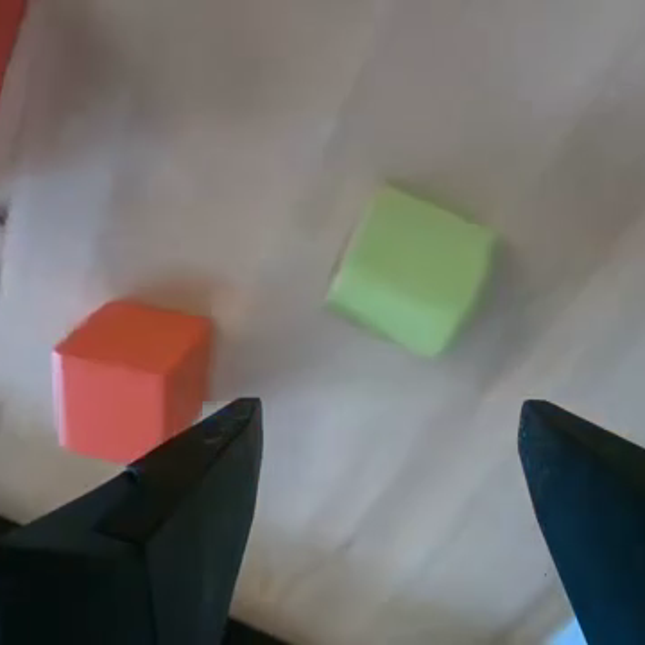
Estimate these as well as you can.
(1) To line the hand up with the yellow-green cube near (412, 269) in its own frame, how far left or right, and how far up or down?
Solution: Right by 0.4 centimeters; up by 2.4 centimeters
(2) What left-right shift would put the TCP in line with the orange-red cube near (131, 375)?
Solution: Left by 6.0 centimeters
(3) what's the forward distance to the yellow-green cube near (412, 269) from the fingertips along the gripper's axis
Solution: 2.7 centimeters
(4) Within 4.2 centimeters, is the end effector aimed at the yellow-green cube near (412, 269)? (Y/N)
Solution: Y
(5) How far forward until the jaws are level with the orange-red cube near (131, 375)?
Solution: 2.4 centimeters
